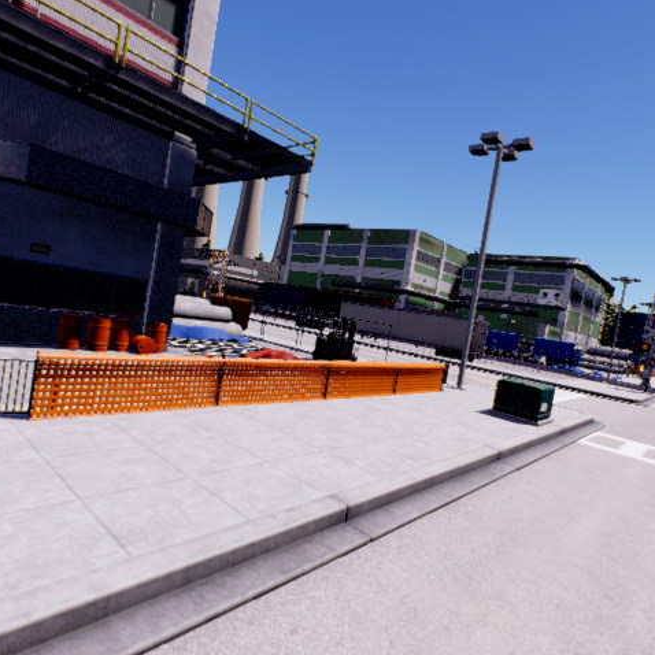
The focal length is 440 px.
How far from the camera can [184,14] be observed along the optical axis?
15693 millimetres

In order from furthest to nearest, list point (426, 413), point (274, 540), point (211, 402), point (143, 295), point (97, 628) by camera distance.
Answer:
point (143, 295) → point (426, 413) → point (211, 402) → point (274, 540) → point (97, 628)

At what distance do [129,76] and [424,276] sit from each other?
177ft

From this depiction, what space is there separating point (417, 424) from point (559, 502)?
11.7ft

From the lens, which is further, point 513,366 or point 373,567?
point 513,366

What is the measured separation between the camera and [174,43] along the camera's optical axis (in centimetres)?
1548

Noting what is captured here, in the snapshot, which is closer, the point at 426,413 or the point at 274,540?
the point at 274,540

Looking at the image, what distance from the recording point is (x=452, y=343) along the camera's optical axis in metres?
37.2

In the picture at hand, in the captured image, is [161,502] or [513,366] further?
[513,366]

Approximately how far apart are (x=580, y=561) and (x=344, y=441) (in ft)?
13.0

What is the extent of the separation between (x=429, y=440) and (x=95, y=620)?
6.99 meters

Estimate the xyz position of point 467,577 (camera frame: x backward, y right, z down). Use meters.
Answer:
(-4.72, 1.53, 2.71)

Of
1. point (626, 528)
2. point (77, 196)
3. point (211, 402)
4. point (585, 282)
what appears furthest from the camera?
point (585, 282)

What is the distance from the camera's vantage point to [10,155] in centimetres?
1179

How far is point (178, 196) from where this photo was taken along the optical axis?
14.9m

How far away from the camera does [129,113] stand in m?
14.6

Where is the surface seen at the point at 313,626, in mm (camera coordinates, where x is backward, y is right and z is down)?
(-3651, -114, 2487)

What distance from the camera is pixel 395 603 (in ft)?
13.5

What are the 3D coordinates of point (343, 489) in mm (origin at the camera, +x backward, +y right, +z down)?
(-5886, 220, 2180)

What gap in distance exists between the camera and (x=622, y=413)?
20.6 metres

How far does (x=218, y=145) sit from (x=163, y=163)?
212 cm

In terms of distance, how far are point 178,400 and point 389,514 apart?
15.4 feet

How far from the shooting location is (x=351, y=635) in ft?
11.9
